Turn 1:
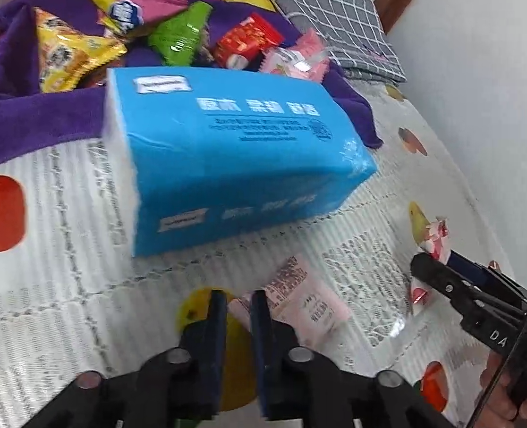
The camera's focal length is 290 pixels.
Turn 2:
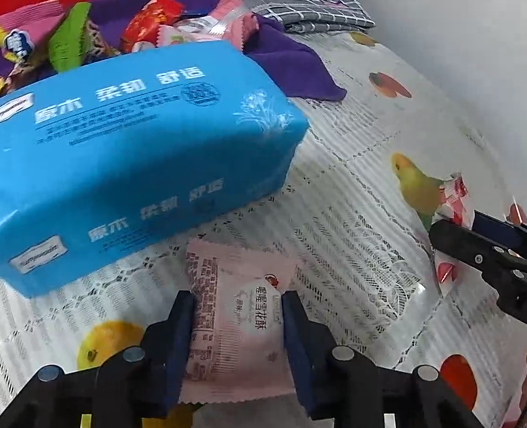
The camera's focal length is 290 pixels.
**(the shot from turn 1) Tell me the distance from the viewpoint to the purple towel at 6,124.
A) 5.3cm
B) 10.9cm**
B

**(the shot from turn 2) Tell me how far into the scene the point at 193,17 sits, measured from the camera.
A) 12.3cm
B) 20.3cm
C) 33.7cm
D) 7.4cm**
B

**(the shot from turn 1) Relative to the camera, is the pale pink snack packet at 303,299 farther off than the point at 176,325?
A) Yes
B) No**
A

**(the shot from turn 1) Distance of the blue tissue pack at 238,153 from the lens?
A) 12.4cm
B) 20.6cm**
A

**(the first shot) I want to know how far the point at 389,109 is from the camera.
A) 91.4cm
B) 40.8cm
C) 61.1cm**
B

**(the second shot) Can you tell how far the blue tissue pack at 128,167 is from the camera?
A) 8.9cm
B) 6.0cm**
A

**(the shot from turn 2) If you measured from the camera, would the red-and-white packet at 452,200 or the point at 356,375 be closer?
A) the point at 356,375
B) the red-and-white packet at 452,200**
A

